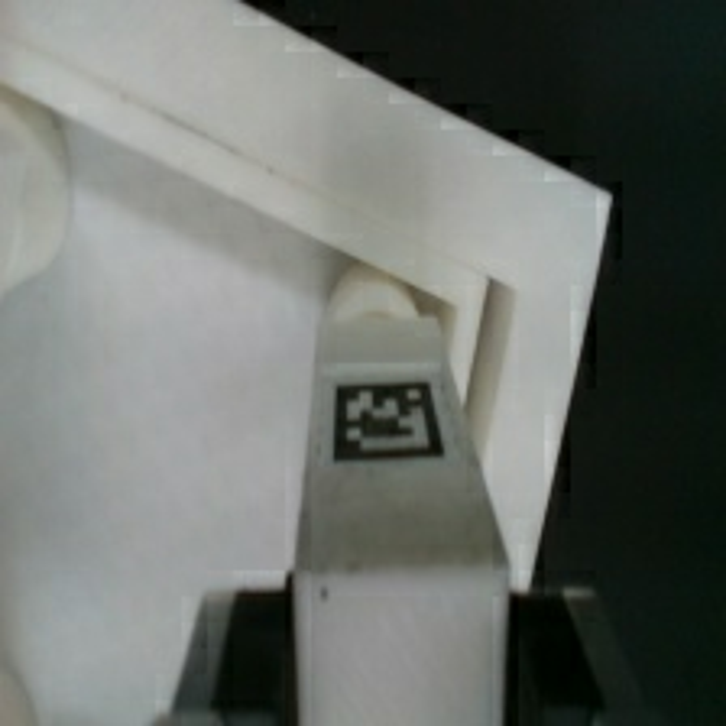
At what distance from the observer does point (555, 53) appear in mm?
157

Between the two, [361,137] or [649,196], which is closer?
[361,137]

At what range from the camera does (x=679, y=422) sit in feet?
0.575

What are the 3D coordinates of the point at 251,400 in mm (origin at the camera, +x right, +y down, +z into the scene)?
(-39, 8, 172)

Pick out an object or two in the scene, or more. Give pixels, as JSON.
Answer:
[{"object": "leg", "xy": [390, 471]}]

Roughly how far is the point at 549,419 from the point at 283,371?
0.084m

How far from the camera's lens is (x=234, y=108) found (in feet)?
0.433

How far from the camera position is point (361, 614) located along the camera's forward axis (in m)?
0.069

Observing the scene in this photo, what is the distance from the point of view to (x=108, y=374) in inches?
6.72

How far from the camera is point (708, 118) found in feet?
0.526

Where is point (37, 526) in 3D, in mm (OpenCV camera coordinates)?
(-115, 33, 179)

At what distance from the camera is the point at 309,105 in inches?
5.19

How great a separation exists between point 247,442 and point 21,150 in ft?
0.260

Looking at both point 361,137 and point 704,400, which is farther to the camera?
point 704,400

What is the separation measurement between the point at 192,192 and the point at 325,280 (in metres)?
0.044

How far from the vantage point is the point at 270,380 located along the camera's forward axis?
171 millimetres

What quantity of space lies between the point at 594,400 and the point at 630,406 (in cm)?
1.2
